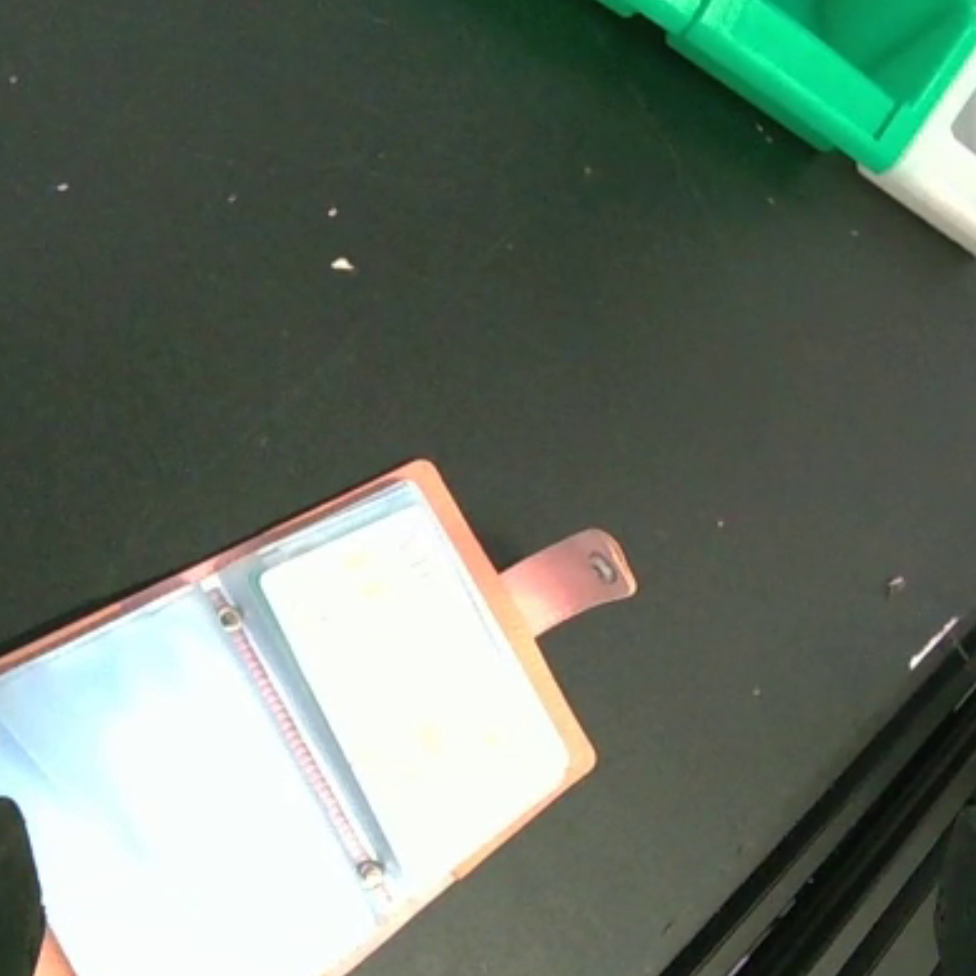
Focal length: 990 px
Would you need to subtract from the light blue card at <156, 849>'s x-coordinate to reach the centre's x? No
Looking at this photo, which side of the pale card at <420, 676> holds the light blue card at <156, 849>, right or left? Left
